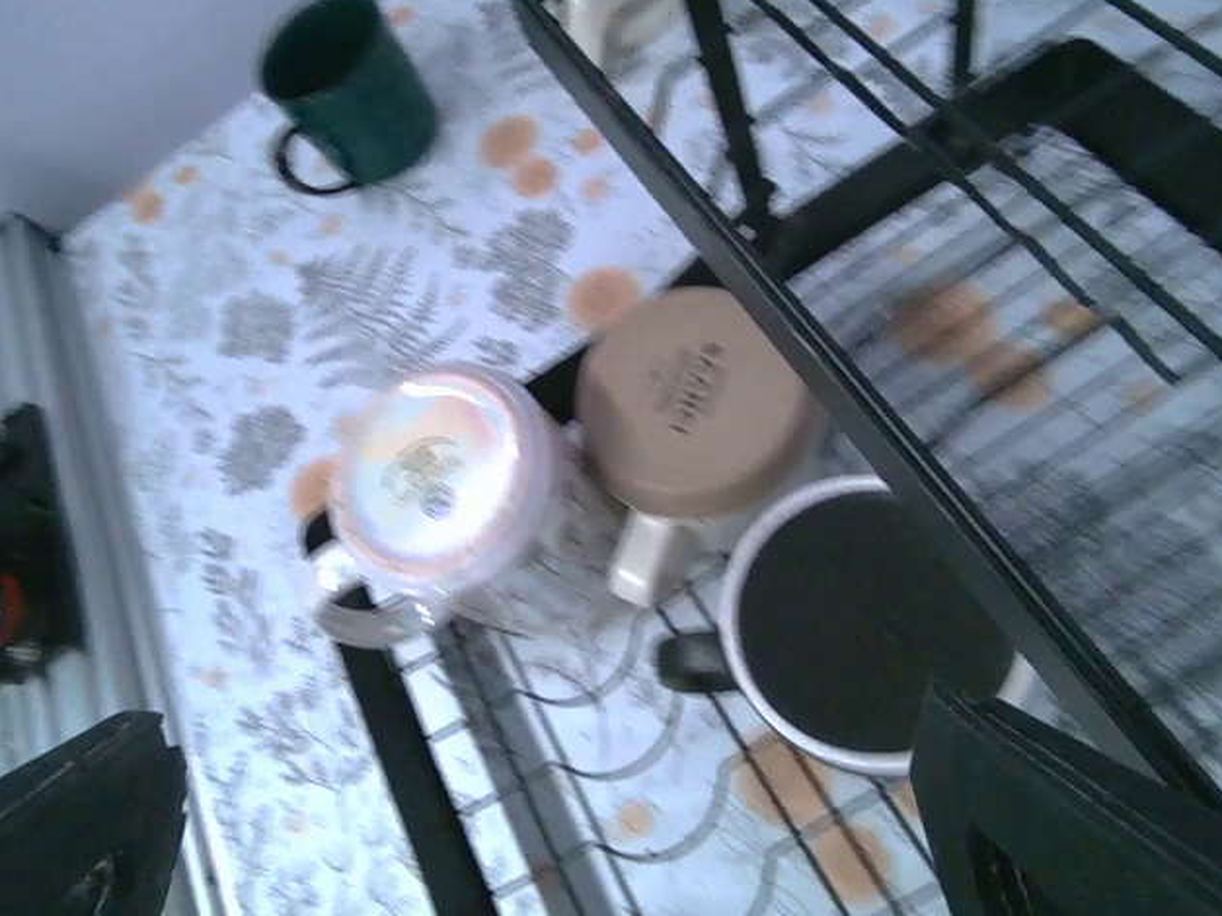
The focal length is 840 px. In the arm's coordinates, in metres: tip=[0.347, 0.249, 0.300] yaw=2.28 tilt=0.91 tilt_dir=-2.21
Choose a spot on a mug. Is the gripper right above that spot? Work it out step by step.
Mug: pixel (850, 618)
Spot straight below the gripper: (773, 822)
Gap right in the image ≈ 0.037 m
Gap up in the image ≈ 0.048 m
Image right, in the arm's axes = (cos(yaw), sin(yaw)) = (cos(2.28), sin(2.28)) = (-0.651, 0.759)
Image up, in the arm's axes = (-sin(yaw), cos(yaw)) = (-0.759, -0.651)
Move = gap right × image right + gap up × image up = 0.037 × (-0.651, 0.759) + 0.048 × (-0.759, -0.651) = (-0.061, -0.003) m
Goal = tip + move = (0.347, 0.249) + (-0.061, -0.003) = (0.286, 0.246) m
Length of the move = √((-0.061)² + (-0.003)²) = 0.061 m
Lined up (within 0.02 m)? 0.061 ≥ 0.02, so no
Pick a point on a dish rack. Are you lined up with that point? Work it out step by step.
Dish rack: pixel (1057, 293)
Spot straight below the gripper: (773, 822)
Gap right in the image ≈ 0.152 m
Gap up in the image ≈ 0.220 m
Image right, in the arm's axes = (cos(yaw), sin(yaw)) = (cos(2.28), sin(2.28)) = (-0.651, 0.759)
Image up, in the arm's axes = (-sin(yaw), cos(yaw)) = (-0.759, -0.651)
Move = gap right × image right + gap up × image up = 0.152 × (-0.651, 0.759) + 0.220 × (-0.759, -0.651) = (-0.266, -0.028) m
Goal = tip + move = (0.347, 0.249) + (-0.266, -0.028) = (0.081, 0.221) m
Length of the move = √((-0.266)² + (-0.028)²) = 0.267 m
Lined up (within 0.02 m)? 0.267 ≥ 0.02, so no
